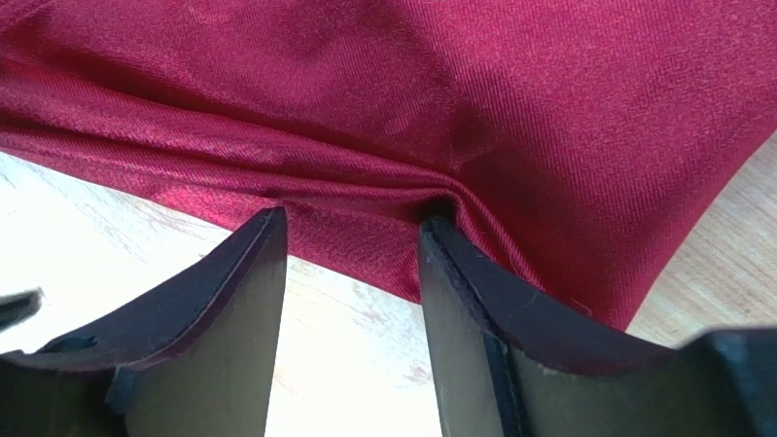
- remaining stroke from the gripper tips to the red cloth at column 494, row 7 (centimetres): 2.5
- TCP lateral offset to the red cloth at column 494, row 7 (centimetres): right: 2.9
